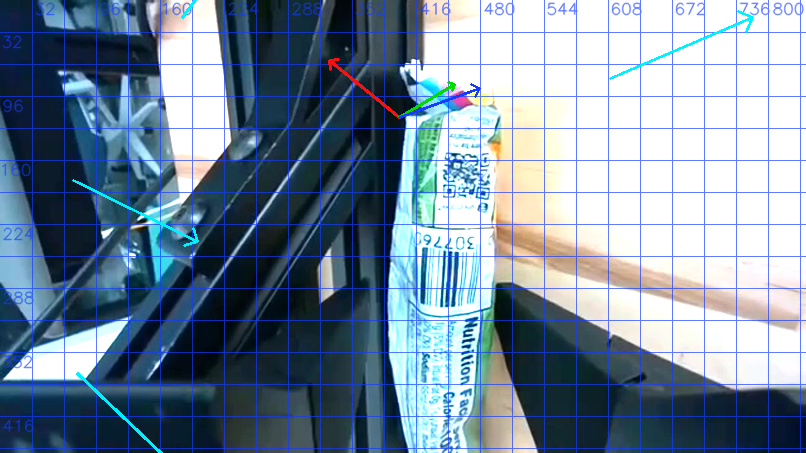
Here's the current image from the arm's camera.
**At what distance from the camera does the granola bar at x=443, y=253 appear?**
3.5 inches

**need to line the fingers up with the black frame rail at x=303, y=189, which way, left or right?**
Left

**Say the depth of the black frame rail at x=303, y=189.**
3.9 inches

